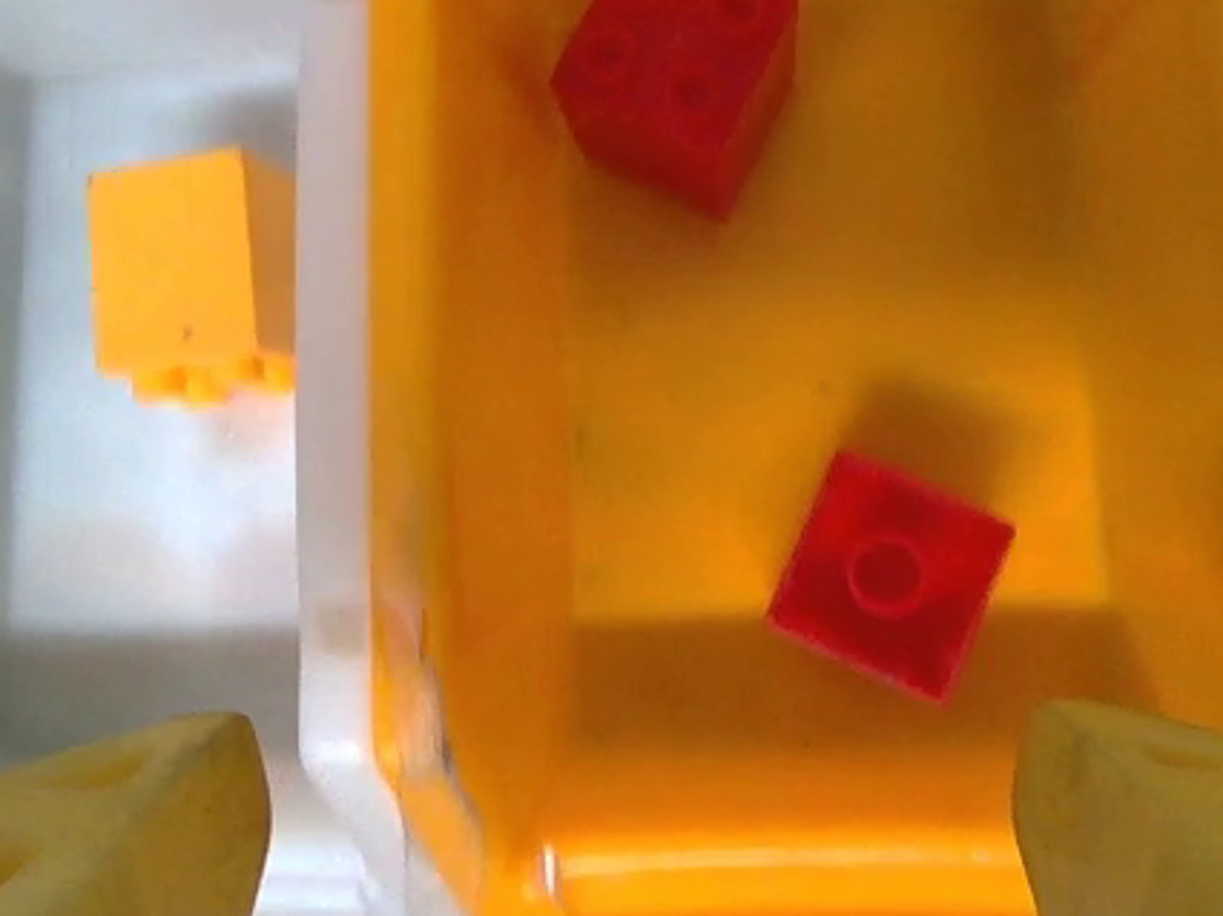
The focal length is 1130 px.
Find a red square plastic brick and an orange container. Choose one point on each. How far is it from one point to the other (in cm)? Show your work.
Red square plastic brick: pixel (891, 575), depth ≈ 18.5 cm
Orange container: pixel (1026, 262), depth ≈ 21.0 cm
Gap across the image ≈ 6.2 cm
Depth gap = 21.0 - 18.5 = 2.5 cm
Distance = √(gap across the image² + depth gap²) = √(6.2² + 2.5²) = 6.7 cm
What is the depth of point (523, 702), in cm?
17.3
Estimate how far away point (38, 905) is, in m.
0.062
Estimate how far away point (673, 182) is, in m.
0.209
